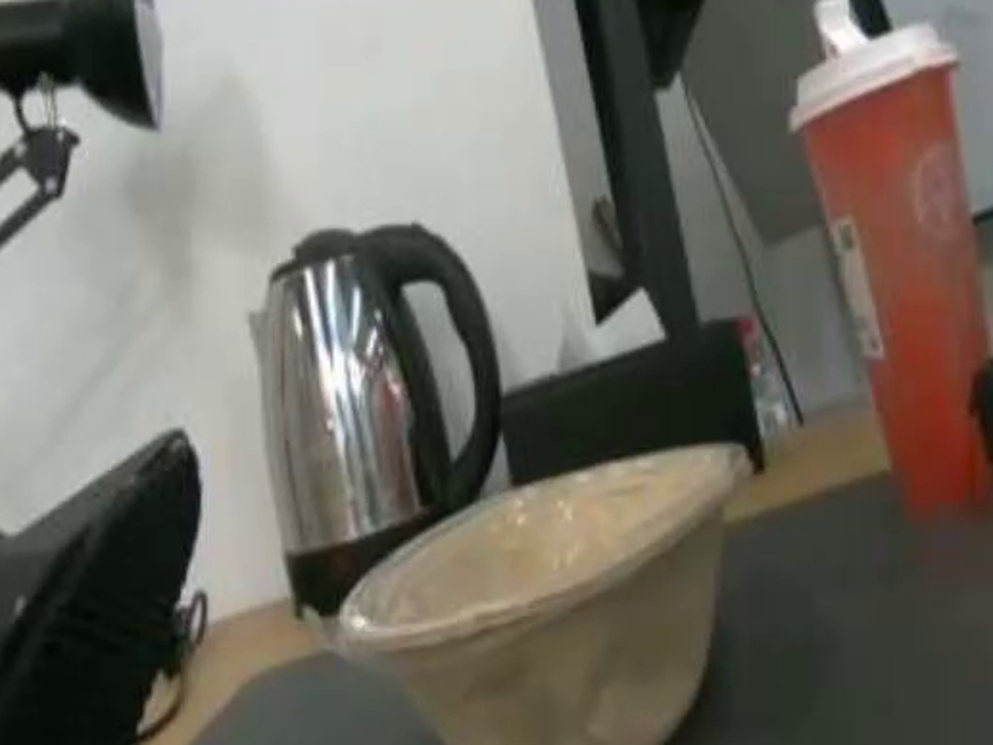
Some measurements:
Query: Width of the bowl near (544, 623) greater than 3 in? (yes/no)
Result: yes
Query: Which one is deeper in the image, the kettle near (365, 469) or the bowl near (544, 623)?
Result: kettle
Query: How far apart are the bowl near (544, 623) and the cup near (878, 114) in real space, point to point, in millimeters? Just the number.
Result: 301
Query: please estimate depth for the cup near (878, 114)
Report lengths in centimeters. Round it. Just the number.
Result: 47
